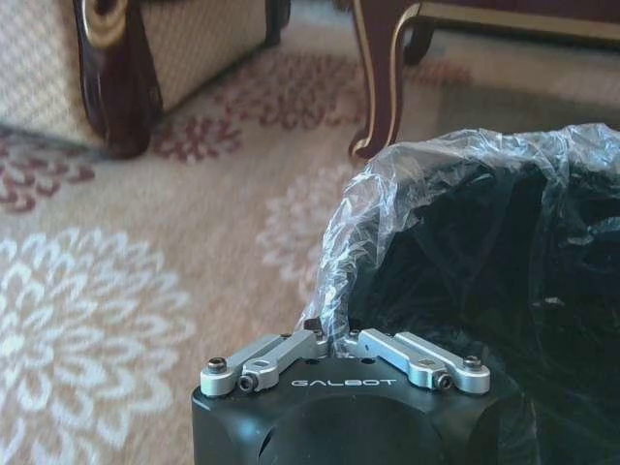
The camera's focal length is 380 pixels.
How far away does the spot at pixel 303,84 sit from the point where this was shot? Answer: About 115.9 cm
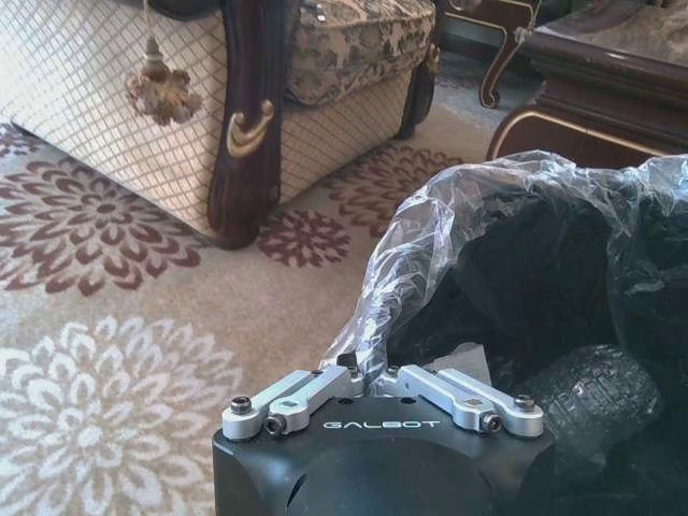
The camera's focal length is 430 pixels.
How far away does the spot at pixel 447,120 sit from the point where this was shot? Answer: About 167.3 cm
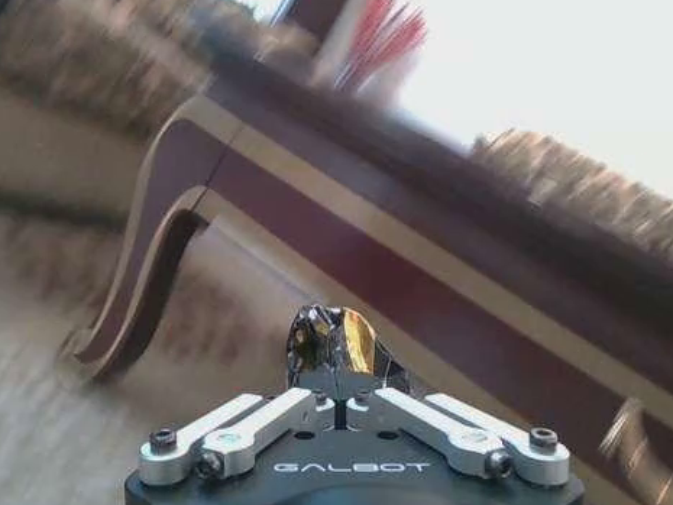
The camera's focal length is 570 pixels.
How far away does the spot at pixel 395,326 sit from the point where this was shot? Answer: About 54.6 cm
